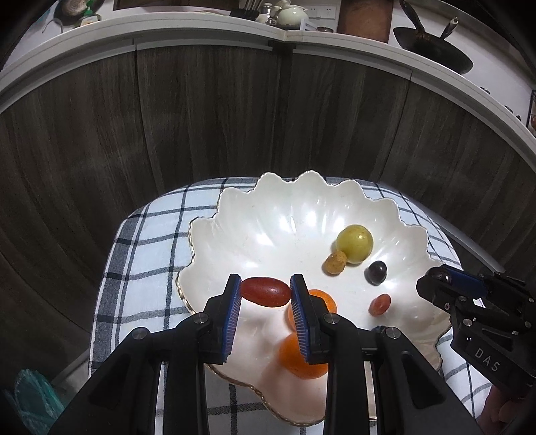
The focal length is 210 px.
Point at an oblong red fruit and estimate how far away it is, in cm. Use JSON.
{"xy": [265, 291], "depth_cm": 11.1}
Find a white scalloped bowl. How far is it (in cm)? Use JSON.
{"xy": [284, 214], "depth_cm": 26.5}
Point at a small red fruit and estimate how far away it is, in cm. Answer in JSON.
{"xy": [380, 304], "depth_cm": 18.7}
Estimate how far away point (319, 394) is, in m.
0.119
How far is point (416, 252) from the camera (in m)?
0.209
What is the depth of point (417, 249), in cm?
21.0
